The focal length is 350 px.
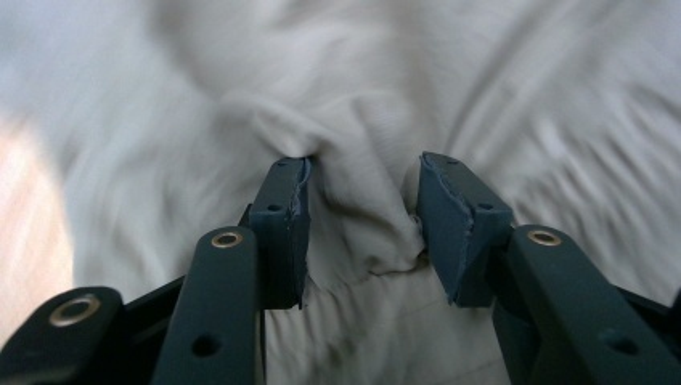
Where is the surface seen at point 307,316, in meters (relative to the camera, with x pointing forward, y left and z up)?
(0.100, 0.010, -0.036)

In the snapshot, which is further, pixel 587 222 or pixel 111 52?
pixel 111 52

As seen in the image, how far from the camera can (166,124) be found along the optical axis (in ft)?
0.420

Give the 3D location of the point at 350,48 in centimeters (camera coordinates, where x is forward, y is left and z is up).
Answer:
(12.0, -0.4, 5.0)

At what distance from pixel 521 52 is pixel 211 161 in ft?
0.350

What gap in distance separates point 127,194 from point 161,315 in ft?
0.249

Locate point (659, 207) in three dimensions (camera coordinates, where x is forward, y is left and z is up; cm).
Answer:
(8.9, -8.2, -0.4)

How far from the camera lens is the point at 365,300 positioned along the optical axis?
9.9 centimetres

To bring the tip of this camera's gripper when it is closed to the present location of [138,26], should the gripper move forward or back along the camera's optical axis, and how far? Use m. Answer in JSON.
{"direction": "forward", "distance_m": 0.032}

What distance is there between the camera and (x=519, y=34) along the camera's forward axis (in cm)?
10.7

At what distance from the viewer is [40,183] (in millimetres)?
143

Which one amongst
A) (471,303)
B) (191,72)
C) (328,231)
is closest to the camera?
(471,303)

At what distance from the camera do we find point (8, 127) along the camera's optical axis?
15.5 cm

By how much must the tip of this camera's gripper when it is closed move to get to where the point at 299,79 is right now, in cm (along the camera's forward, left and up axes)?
(0.8, 2.4, 4.1)

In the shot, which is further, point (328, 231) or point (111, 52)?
point (111, 52)

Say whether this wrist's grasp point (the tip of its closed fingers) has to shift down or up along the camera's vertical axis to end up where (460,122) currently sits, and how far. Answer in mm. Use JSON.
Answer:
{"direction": "up", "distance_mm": 23}

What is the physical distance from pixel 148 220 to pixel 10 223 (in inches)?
3.01

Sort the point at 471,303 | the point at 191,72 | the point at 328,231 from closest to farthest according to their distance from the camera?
1. the point at 471,303
2. the point at 328,231
3. the point at 191,72

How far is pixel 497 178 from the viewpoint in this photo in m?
0.100

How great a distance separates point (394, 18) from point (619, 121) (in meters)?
0.076

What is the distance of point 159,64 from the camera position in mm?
135

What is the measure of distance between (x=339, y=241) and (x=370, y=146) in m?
0.030

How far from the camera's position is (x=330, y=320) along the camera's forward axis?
0.099 m

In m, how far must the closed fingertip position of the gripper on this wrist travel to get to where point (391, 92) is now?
0.035

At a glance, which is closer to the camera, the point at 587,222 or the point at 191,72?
the point at 587,222

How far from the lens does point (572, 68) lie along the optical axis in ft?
0.330

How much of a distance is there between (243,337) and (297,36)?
0.110 metres
